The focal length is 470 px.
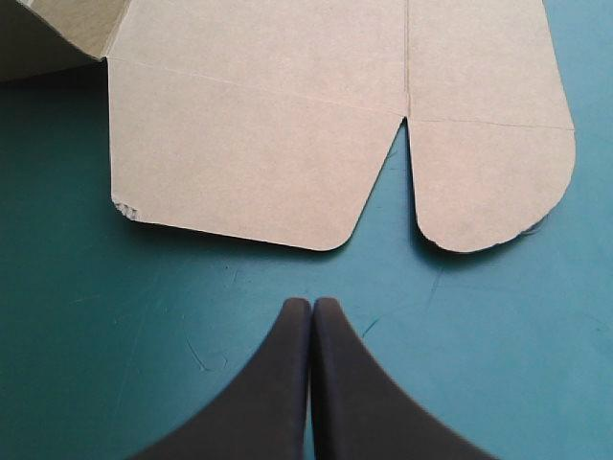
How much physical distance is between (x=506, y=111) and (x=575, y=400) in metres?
0.17

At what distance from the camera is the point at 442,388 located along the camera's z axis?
21.6 cm

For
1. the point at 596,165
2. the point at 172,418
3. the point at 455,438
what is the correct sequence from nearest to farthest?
1. the point at 455,438
2. the point at 172,418
3. the point at 596,165

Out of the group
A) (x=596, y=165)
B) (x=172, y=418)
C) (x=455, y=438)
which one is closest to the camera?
(x=455, y=438)

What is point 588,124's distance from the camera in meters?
0.29

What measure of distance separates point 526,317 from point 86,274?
0.22 m

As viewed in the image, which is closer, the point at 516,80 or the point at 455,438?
the point at 455,438

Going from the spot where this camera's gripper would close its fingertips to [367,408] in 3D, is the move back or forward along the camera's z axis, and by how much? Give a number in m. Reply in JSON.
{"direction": "back", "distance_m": 0.050}

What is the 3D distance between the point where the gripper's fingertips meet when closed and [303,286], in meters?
0.12

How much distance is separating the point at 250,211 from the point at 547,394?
0.17 m

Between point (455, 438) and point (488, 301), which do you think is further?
point (488, 301)

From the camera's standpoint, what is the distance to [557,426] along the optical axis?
0.685 feet

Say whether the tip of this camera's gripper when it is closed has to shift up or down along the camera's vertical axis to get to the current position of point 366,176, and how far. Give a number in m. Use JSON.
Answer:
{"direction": "up", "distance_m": 0.050}

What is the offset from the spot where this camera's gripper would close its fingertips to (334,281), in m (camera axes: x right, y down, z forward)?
(0.014, 0.005, 0.119)

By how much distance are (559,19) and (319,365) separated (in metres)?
0.34

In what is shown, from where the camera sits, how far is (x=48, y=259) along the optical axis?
0.812 feet

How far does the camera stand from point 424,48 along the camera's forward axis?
1.055ft

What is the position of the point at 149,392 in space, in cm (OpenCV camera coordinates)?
(-7.0, 8.4, 21.6)

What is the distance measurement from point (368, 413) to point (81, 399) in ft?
0.62

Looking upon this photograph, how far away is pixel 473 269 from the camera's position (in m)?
0.24

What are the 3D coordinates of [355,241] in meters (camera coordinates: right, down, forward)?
(0.027, 0.018, 0.253)

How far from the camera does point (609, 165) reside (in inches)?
10.88

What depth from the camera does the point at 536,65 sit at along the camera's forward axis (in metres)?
0.31

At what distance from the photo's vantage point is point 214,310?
0.771 ft

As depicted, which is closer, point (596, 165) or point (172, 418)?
point (172, 418)

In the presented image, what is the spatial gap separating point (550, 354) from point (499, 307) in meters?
0.03

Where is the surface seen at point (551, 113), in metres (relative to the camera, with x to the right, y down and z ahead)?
(0.151, -0.058, 0.292)
